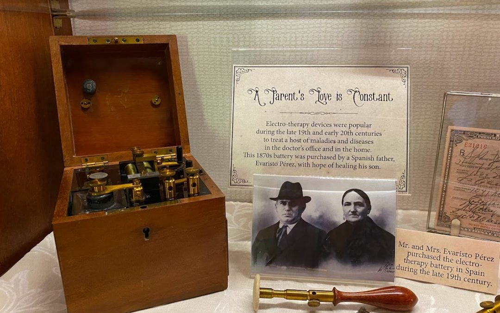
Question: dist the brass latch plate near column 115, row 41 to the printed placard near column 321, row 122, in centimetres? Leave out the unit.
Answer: 24.7

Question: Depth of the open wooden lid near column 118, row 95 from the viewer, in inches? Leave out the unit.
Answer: 24.8

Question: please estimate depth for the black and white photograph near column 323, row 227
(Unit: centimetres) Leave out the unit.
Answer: 55.9

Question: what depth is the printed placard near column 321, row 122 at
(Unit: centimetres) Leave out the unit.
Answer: 58.3

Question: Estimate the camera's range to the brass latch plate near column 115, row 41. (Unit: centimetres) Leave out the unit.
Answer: 59.5

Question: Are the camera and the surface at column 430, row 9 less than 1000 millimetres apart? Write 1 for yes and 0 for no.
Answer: 1

